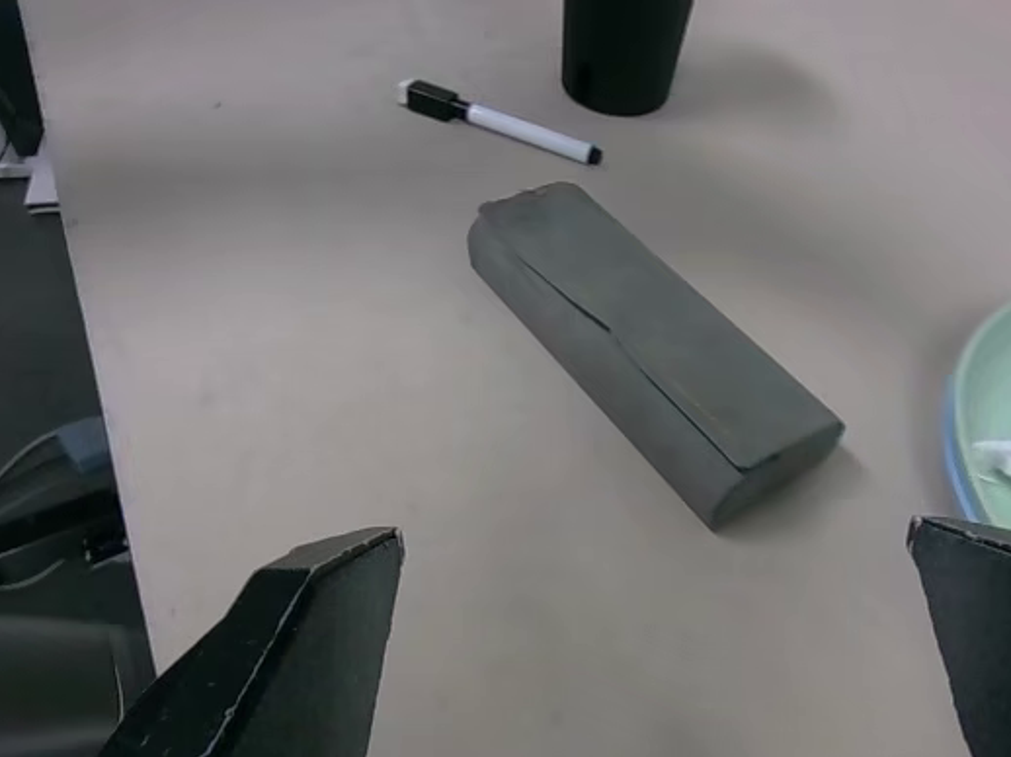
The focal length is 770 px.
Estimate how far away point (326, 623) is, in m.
0.077
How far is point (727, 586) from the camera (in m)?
0.234
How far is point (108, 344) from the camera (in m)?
0.273
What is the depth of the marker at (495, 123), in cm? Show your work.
Actual size ≈ 10.7 cm
Endpoints: (399, 89), (599, 160)
Size in pixels = √((599 - 399)² + (160 - 89)²) = 212 px
Depth = focal length · actual size / size in pixels = 770 · 10.7 / 212 = 38.9 cm
